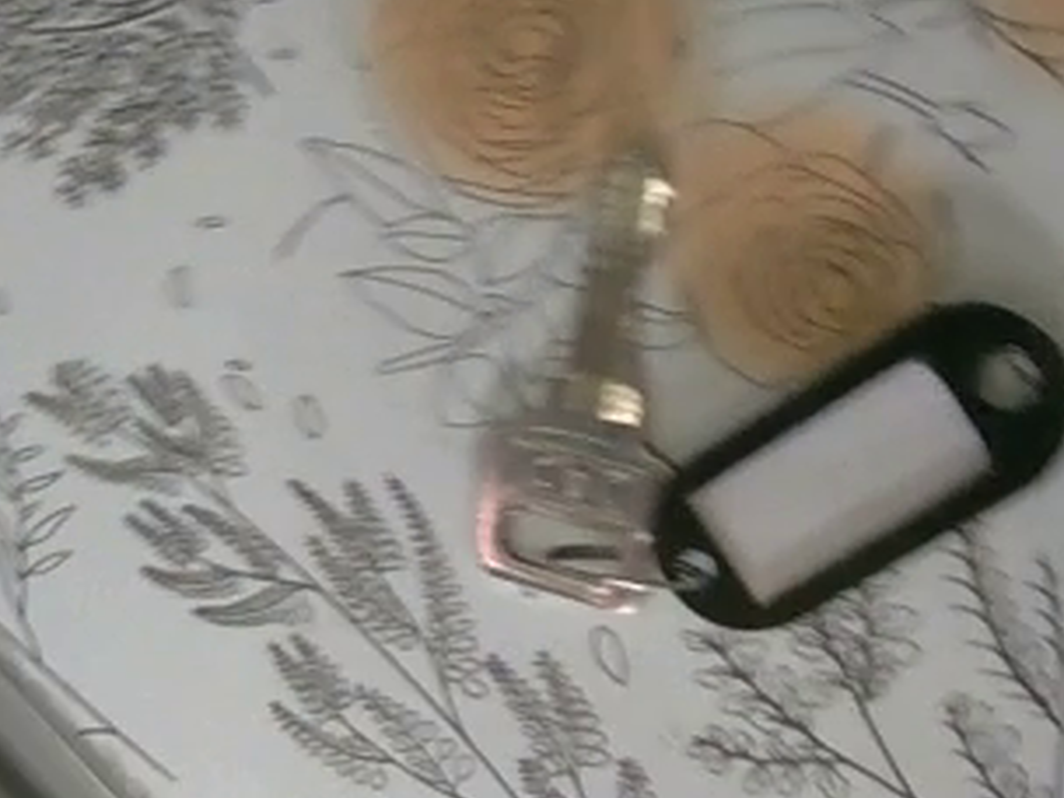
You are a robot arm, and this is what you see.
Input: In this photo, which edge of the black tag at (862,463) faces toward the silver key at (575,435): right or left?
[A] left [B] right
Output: [A] left
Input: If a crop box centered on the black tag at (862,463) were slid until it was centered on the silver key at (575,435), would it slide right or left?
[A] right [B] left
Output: [B] left
